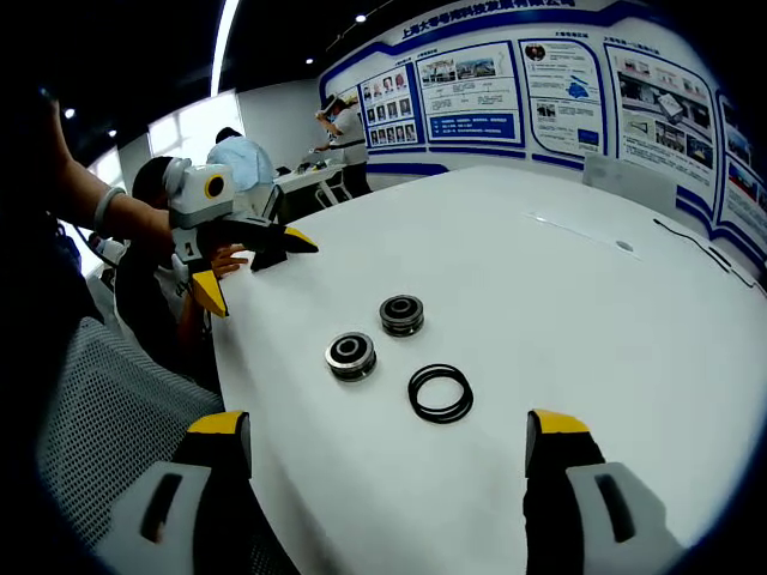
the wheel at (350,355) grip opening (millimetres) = 40
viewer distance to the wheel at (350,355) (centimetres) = 19.8
